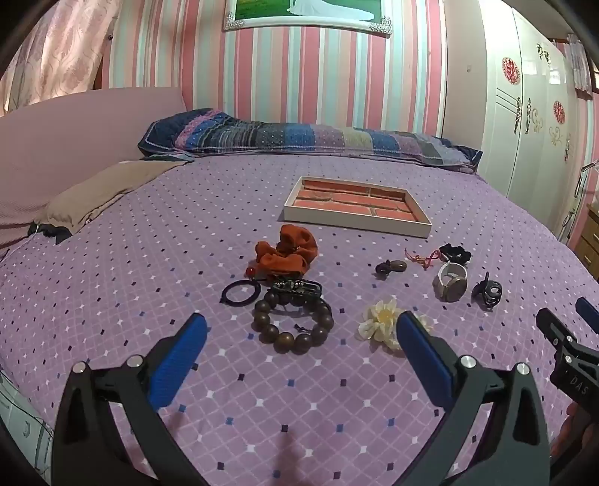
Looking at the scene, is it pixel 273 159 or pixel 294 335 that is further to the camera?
pixel 273 159

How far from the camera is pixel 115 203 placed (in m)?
0.608

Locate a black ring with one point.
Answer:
(240, 292)

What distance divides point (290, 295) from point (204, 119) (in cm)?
157.4

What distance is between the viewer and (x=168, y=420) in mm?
150

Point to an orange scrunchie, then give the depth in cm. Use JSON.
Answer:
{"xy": [288, 252], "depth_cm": 34.4}

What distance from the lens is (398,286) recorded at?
32.6 cm

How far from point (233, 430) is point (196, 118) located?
5.599 ft

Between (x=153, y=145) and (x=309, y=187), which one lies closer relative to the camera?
(x=309, y=187)

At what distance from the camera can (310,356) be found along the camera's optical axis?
23.0 centimetres

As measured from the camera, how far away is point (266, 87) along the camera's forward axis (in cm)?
151.0

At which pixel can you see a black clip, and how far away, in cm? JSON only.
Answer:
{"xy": [298, 287], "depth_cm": 29.9}

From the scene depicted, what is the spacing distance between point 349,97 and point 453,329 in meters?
1.825

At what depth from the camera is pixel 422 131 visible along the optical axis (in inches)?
63.15

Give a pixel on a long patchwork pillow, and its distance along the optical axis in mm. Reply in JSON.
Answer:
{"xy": [311, 140], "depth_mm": 1156}

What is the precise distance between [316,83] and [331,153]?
0.843m

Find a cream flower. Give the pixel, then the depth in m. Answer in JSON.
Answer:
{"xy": [382, 323], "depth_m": 0.245}

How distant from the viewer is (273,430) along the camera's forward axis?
16.1cm

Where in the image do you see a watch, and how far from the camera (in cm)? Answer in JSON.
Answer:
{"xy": [451, 282], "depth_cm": 28.6}

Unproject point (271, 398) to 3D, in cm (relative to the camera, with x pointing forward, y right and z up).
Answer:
(18.9, -2.7, -15.0)

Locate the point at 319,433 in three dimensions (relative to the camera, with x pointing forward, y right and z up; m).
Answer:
(0.159, 0.018, -0.171)

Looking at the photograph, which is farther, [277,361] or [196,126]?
[196,126]

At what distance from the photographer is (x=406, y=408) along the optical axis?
0.556 feet
